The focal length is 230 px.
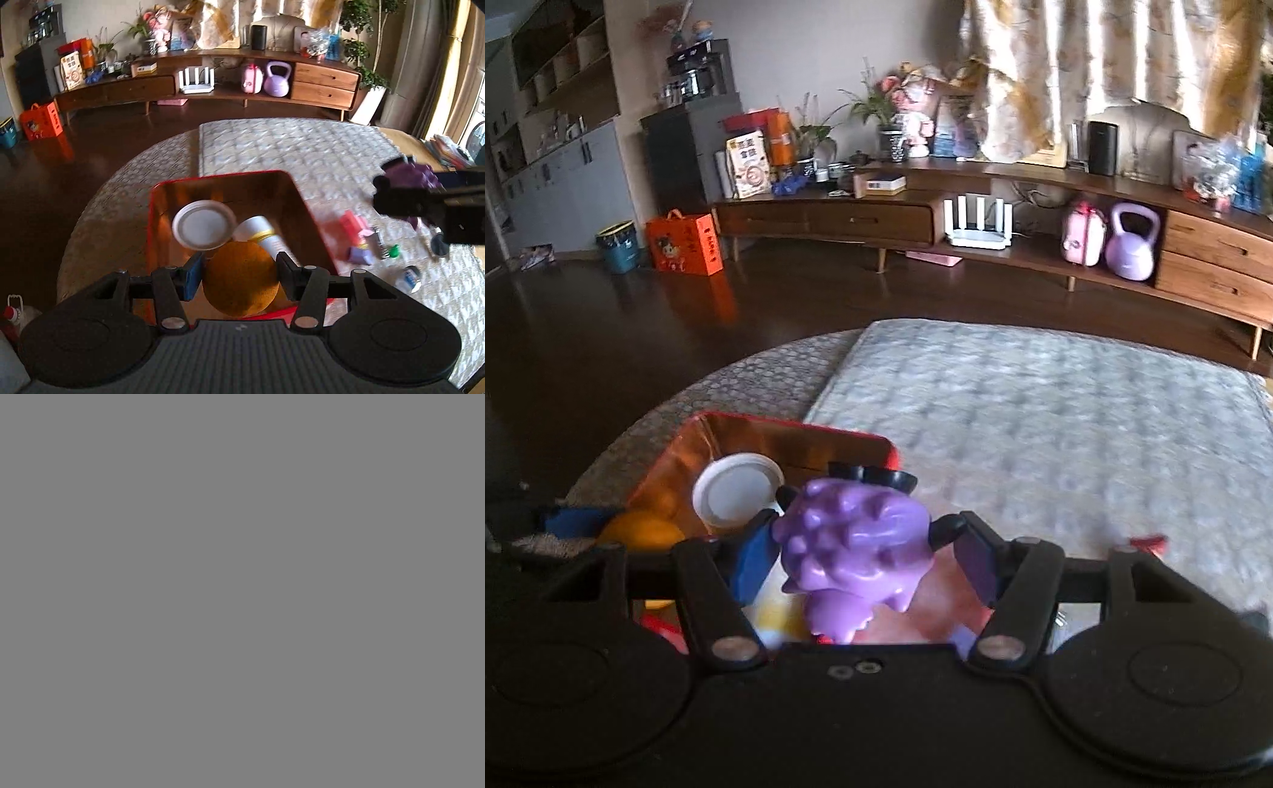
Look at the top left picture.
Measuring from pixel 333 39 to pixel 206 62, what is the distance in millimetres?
1050

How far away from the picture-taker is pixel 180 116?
162.2 cm

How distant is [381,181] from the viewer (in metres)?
0.133

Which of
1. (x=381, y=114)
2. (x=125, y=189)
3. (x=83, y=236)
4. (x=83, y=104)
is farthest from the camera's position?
(x=381, y=114)

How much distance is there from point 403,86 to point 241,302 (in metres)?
2.034

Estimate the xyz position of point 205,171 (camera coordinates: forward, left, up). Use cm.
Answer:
(39.1, 6.0, 5.3)

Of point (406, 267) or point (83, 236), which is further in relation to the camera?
point (83, 236)

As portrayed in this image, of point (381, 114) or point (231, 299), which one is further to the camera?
point (381, 114)

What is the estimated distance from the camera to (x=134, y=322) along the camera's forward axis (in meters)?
0.054

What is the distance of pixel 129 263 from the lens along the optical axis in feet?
0.873

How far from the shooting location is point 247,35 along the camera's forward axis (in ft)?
4.582

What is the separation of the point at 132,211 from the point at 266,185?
21.0 cm

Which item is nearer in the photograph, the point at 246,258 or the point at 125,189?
the point at 246,258

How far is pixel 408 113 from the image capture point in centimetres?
140.6

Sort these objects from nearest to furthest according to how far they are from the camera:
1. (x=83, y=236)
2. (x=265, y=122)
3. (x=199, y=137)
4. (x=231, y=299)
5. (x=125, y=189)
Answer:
(x=231, y=299), (x=83, y=236), (x=125, y=189), (x=199, y=137), (x=265, y=122)

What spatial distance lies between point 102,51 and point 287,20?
1.581 metres

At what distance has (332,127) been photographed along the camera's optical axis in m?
0.551

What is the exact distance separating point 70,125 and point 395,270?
7.743ft

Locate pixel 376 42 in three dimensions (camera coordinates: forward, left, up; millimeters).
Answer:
(1232, -1086, 1271)

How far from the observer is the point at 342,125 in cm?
56.6

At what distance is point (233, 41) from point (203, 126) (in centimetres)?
137.9

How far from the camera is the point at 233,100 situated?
183.2 centimetres

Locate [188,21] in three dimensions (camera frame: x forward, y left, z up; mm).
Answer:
(1311, 402, 1388)
